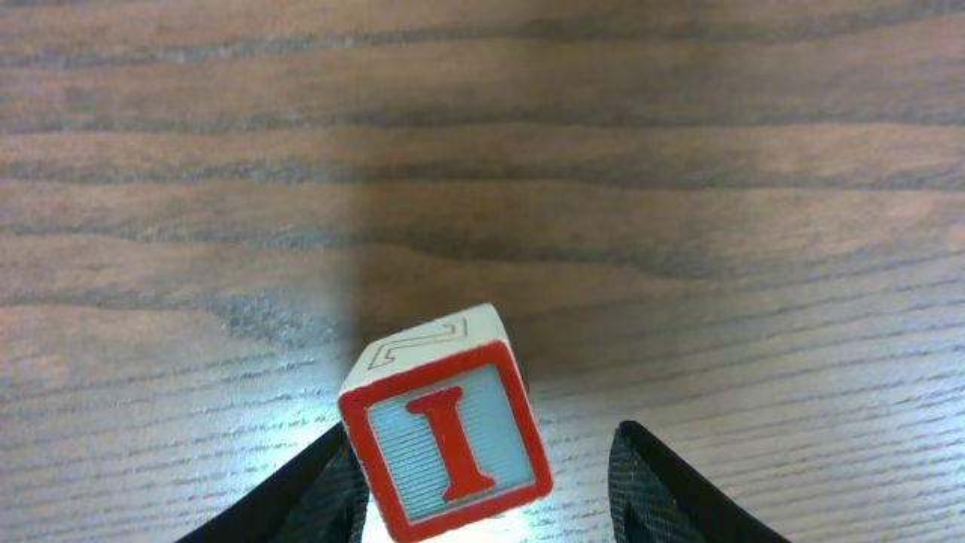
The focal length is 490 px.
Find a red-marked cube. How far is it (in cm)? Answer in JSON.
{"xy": [438, 415], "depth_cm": 8.2}
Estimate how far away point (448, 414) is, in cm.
8.2
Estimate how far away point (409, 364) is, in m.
0.084
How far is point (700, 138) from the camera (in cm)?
10.9
